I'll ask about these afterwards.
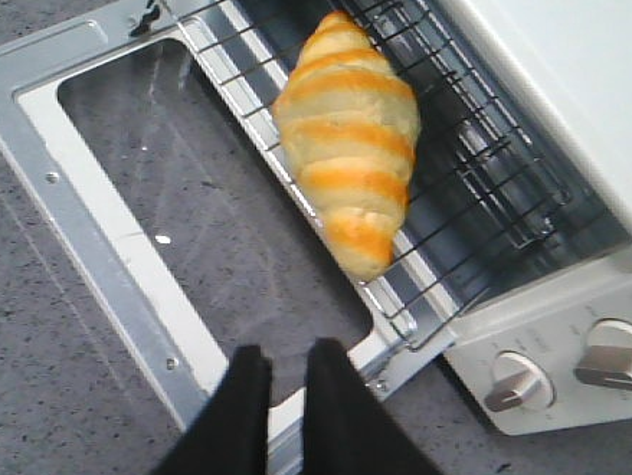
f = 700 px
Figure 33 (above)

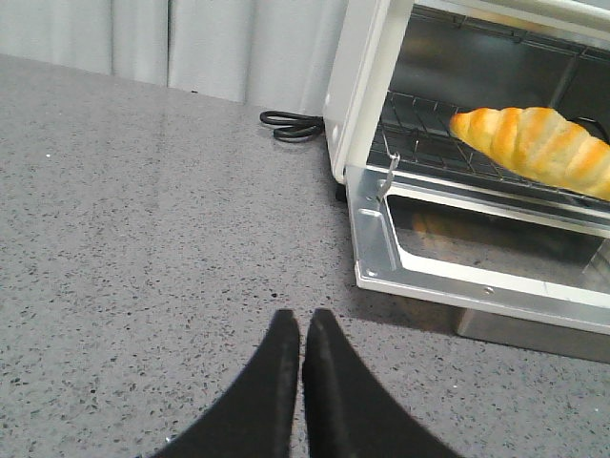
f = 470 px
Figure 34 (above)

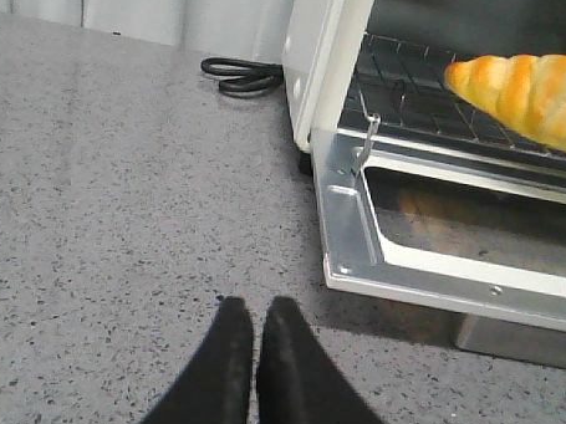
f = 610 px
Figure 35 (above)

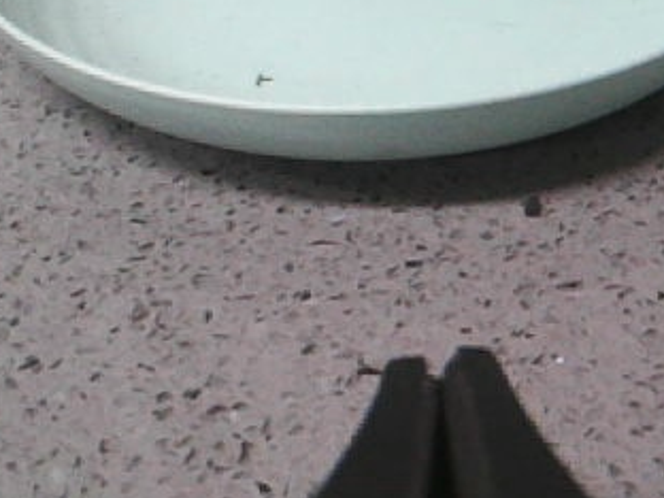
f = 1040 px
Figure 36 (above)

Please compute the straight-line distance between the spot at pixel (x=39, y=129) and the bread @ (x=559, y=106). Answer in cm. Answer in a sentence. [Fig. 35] It's about 34.3 cm.
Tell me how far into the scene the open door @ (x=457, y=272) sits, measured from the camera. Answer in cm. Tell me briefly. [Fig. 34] 30.9 cm from the camera.
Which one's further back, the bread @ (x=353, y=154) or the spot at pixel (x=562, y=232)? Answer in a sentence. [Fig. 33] The spot at pixel (x=562, y=232) lies farther out.
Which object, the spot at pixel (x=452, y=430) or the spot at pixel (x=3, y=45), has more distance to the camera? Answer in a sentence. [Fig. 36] The more distant is the spot at pixel (x=3, y=45).
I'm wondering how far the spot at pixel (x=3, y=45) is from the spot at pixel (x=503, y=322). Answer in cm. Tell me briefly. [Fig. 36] 14.7 cm or so.
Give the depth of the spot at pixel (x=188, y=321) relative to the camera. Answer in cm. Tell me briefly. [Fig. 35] Close to 29.5 cm.
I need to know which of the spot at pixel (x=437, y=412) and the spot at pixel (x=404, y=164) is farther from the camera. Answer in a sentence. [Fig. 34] My answer is the spot at pixel (x=404, y=164).
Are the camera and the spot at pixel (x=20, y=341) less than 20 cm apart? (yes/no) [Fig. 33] No
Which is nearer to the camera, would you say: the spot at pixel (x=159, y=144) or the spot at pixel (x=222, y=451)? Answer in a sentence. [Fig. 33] The nearer one is the spot at pixel (x=222, y=451).
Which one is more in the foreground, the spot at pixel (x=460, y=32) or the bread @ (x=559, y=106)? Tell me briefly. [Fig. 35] The bread @ (x=559, y=106), by the look of it.
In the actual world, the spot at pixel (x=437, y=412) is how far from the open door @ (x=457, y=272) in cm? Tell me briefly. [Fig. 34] Straight line: 9.4 cm.
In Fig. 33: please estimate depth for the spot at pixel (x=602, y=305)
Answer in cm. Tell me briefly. Estimated at 32.1 cm.
